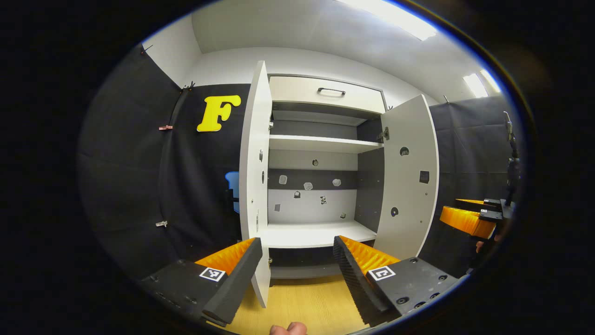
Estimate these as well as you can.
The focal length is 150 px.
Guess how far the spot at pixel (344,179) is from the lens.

31.9in

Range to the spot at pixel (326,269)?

21.5in

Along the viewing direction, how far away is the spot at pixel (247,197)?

9.9in

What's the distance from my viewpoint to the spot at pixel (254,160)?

11.9in

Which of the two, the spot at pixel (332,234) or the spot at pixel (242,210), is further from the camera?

the spot at pixel (332,234)

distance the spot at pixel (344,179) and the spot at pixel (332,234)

13.9in

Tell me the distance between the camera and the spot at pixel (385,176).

20.9in

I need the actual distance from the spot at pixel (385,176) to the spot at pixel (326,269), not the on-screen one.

21.7in

